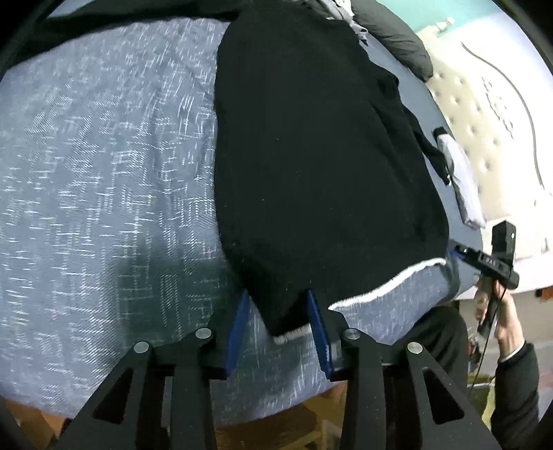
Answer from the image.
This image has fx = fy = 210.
Of the bed at (103, 190) and the black sweater at (311, 155), which is a longer way from the camera?
black sweater

Of the surface at (233, 336) and the surface at (242, 171), which is a longer way from the camera?
surface at (242, 171)

Of the surface at (224, 316) and the surface at (218, 267), which is a longer way from the camera?
surface at (218, 267)

Of the surface at (262, 174) and the surface at (265, 367), which is a longer way from the camera?
surface at (262, 174)

How far is the surface at (108, 143) from me, looking through this camera? Report lengths in cm. Number only.
10

Checking: how far is the bed at (103, 190) from the black sweater at (311, 155)? Report lengths in cm. Number only.
17

